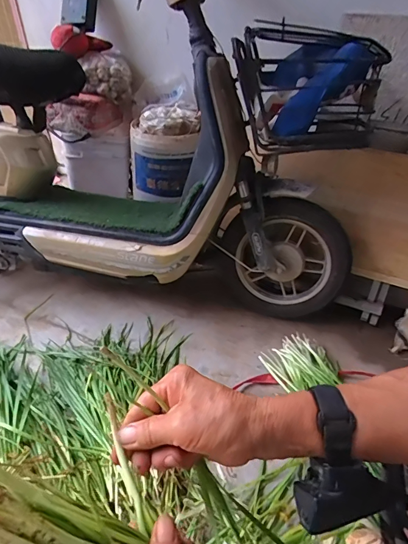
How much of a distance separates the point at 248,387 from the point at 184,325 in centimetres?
27.0

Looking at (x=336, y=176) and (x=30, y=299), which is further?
(x=30, y=299)

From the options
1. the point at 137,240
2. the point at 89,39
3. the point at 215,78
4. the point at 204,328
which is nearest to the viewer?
the point at 215,78

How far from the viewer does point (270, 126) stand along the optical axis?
84.4cm

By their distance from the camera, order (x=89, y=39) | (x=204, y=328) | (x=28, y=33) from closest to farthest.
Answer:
(x=204, y=328), (x=89, y=39), (x=28, y=33)

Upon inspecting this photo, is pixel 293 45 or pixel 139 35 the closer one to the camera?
pixel 293 45

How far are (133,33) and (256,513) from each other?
4.532ft

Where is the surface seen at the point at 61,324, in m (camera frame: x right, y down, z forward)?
(-0.417, 0.152, 1.087)

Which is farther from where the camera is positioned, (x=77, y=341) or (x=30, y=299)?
(x=30, y=299)

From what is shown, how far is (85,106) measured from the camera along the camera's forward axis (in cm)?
116.0

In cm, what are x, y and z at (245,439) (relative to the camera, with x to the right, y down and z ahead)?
(3.2, 12.7, 28.2)

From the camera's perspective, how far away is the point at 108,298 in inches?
45.53

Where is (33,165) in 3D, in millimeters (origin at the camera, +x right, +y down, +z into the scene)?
(-466, -291, 1021)

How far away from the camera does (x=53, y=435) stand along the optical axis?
2.529 ft

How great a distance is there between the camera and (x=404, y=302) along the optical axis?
1.10 metres

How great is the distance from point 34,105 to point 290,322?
3.086ft

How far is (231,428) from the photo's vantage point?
0.925 ft

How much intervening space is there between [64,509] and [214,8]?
1435 mm

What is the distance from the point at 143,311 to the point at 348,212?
26.06 inches

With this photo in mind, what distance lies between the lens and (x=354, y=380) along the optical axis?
966mm

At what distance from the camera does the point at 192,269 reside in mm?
1339

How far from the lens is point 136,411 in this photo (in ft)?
1.04

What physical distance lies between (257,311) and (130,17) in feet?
3.32
